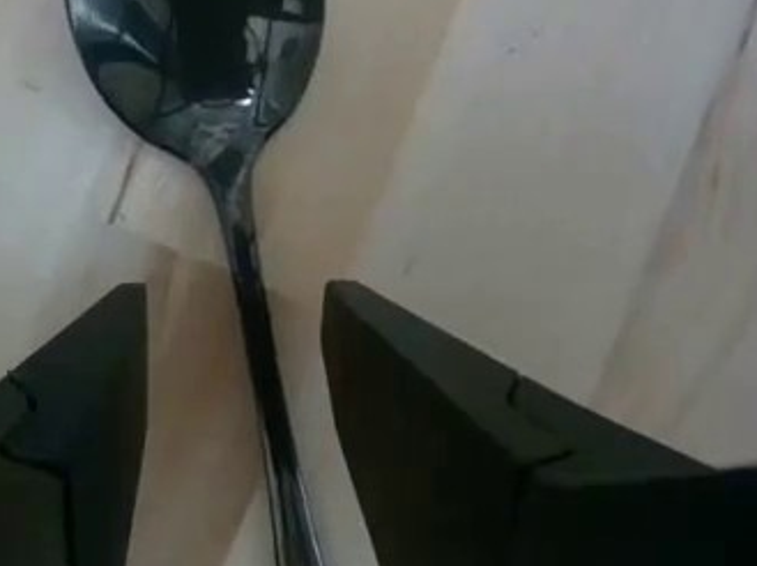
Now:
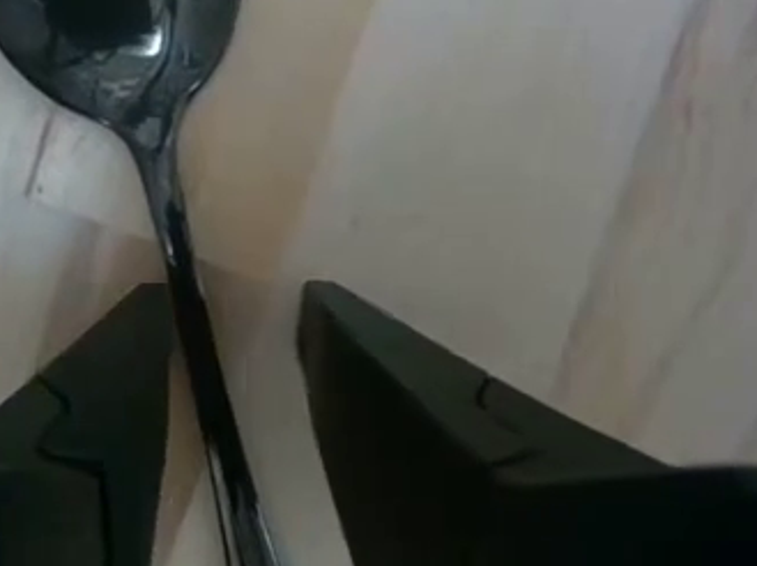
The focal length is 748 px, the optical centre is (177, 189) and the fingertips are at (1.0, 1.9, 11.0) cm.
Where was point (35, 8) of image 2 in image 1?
[140, 57]
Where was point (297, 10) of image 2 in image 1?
[367, 66]
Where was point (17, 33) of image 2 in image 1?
[119, 78]
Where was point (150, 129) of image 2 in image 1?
[229, 169]
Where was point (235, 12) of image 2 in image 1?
[312, 67]
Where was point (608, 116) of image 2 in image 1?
[643, 175]
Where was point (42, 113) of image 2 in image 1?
[129, 148]
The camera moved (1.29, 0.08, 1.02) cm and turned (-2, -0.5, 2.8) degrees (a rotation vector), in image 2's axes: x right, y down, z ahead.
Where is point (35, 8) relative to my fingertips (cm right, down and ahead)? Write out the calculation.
Same point in image 1: (140, 57)
Lens distortion: small
Without the rotation = (140, 57) rotated by (2, 0.5, -2.8) degrees = (139, 32)
Shift in x = 139 − 35 = 104 px
Pixels from centre = 139 − 177 = -38 px
Depth = (focal length × move right − pixels from centre × move ahead) ÷ shift = (748 × 1.29 − (-38) × 1.02) ÷ 104 = (964.92 − (-38.76)) ÷ 104 = 1003.68 ÷ 104 = 9.7 cm
Right of the camera = (x − centre x) × depth ÷ focal length = (35 − 177) × 9.7 ÷ 748 = -1.8 cm
Down from the camera = (y − centre y) × depth ÷ focal length = (8 − 189) × 9.7 ÷ 748 = -2.3 cm
Offset = (right, down, depth) − fingertips = (-1.8, -2.3, 9.7) − (1.0, 1.9, 11.0) = (-2.8, -4.2, -1.3) cm
Between the fingers? no
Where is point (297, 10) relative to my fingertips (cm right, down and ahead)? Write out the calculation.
Same point in image 1: (367, 66)
Lens distortion: small
Without the rotation = (367, 66) rotated by (2, 0.5, -2.8) degrees = (368, 29)
Shift in x = 368 − 297 = 71 px
Pixels from centre = 368 − 177 = 191 px
Depth = (focal length × move right − pixels from centre × move ahead) ÷ shift = (748 × 1.29 − 191 × 1.02) ÷ 71 = (964.92 − 194.82) ÷ 71 = 770.1 ÷ 71 = 10.8 cm
Right of the camera = (x − centre x) × depth ÷ focal length = (297 − 177) × 10.8 ÷ 748 = 1.7 cm
Down from the camera = (y − centre y) × depth ÷ focal length = (10 − 189) × 10.8 ÷ 748 = -2.6 cm
Offset = (right, down, depth) − fingertips = (1.7, -2.6, 10.8) − (1.0, 1.9, 11.0) = (0.7, -4.5, -0.2) cm
Between the fingers? no
